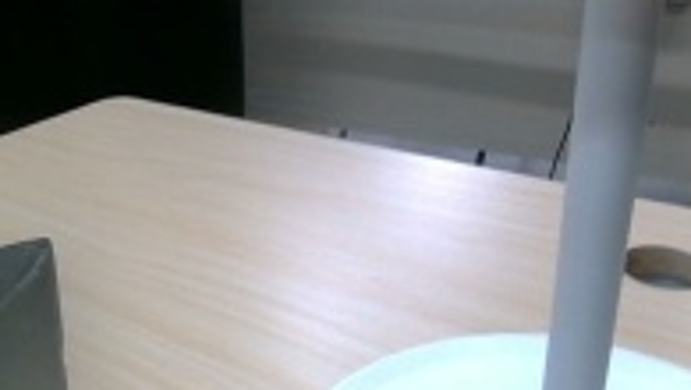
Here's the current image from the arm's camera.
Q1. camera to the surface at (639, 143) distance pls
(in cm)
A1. About 20.5 centimeters.

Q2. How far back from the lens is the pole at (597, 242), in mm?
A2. About 216 millimeters.

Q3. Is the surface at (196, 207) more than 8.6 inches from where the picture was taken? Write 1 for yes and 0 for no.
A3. 1

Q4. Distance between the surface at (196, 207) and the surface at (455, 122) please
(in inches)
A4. About 54.2 inches.

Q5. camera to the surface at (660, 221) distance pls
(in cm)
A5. About 49.9 centimeters.

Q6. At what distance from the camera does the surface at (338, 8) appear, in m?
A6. About 1.909 meters.

